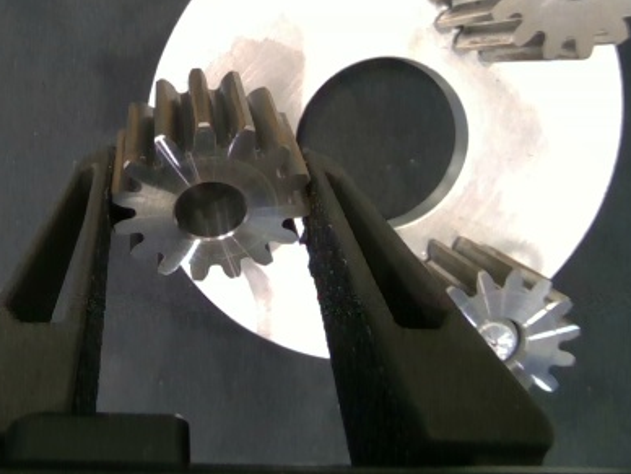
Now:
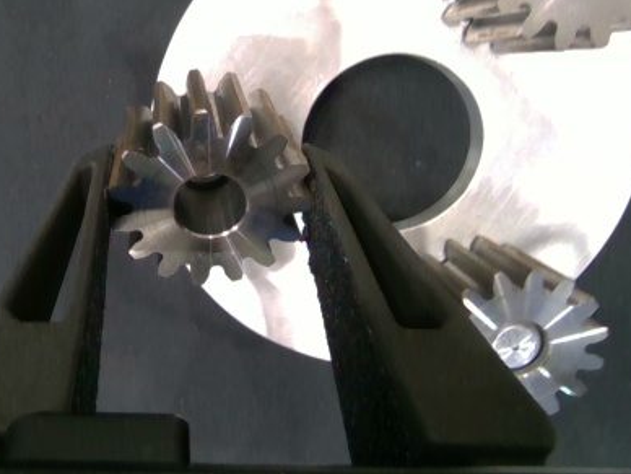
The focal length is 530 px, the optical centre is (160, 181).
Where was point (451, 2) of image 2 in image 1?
[443, 9]
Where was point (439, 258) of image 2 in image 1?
[423, 257]
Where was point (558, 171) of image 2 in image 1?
[533, 178]
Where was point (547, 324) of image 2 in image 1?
[525, 322]
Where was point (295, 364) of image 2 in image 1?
[273, 353]
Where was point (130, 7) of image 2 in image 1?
out of view
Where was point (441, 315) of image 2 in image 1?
on the gripper
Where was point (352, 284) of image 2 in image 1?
on the gripper
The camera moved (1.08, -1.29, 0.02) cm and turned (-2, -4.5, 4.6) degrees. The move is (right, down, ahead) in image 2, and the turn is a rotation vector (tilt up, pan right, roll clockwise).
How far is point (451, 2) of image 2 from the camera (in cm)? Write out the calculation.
In image 1: (443, 9)
Lens distortion: small
Corrected for the turn = (443, 9) rotated by (2, 4.5, -4.6) degrees = (486, -46)
Parallax in y = -46 - 2 = -48 px
Pixels from centre = -46 - 181 = -227 px
Depth = (focal length * move down - pixels from centre * move ahead) / parallax = (530 * (-1.29) - (-227) * 0.02) / (-48) = (-683.7 - (-4.54)) / (-48) = -679.16 / (-48) = 14.1 cm
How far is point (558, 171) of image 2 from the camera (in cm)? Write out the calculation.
In image 1: (533, 178)
Lens distortion: small
Corrected for the turn = (533, 178) rotated by (2, 4.5, -4.6) degrees = (597, 125)
Parallax in y = 125 - 171 = -46 px
Pixels from centre = 125 - 181 = -56 px
Depth = (focal length * move down - pixels from centre * move ahead) / parallax = (530 * (-1.29) - (-56) * 0.02) / (-46) = (-683.7 - (-1.12)) / (-46) = -682.58 / (-46) = 14.8 cm
